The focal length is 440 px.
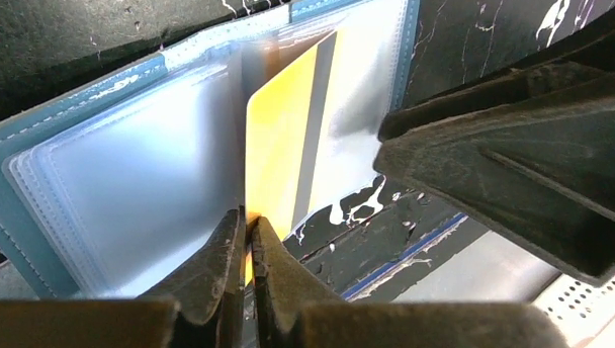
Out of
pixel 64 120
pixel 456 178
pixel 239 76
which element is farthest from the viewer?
pixel 456 178

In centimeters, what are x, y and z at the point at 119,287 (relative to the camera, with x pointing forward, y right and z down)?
(14.0, -6.3, 3.8)

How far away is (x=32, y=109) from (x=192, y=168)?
5.0cm

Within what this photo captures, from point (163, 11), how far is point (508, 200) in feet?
0.42

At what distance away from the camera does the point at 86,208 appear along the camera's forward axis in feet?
0.38

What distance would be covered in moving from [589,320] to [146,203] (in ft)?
2.45

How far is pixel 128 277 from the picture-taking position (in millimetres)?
141

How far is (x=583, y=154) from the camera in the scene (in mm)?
144

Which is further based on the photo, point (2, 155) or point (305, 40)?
point (305, 40)

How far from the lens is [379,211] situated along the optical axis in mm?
260

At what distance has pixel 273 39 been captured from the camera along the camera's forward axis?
0.13 metres

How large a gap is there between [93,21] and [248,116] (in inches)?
1.97

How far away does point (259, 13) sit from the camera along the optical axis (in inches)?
5.13

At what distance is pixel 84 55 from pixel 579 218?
6.36 inches

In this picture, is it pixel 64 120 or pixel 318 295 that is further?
pixel 64 120

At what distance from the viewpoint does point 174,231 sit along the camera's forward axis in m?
0.14

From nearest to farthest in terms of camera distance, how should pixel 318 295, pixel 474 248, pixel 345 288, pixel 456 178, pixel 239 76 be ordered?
pixel 318 295 → pixel 239 76 → pixel 456 178 → pixel 345 288 → pixel 474 248

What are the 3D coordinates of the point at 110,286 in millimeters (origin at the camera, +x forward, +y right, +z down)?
(137, -65, 37)

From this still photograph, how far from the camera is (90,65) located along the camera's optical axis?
10.8 cm

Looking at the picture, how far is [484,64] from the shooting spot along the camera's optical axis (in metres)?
0.23

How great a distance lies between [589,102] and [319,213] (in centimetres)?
12.1

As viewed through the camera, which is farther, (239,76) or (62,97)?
(239,76)

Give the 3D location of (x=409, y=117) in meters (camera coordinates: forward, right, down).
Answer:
(0.177, 0.039, -0.022)
